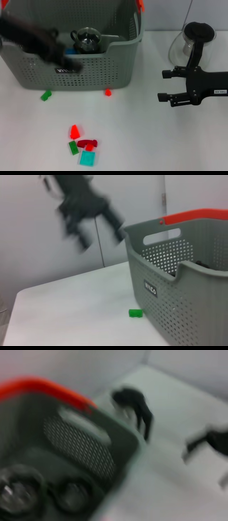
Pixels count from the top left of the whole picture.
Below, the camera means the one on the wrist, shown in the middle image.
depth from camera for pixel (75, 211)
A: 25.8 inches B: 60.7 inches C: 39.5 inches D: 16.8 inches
D

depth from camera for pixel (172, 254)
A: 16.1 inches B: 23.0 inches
B

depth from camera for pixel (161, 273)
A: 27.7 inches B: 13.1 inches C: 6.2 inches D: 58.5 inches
B

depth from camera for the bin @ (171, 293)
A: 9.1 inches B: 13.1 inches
B

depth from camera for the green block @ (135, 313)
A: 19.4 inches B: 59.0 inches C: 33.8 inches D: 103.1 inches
A

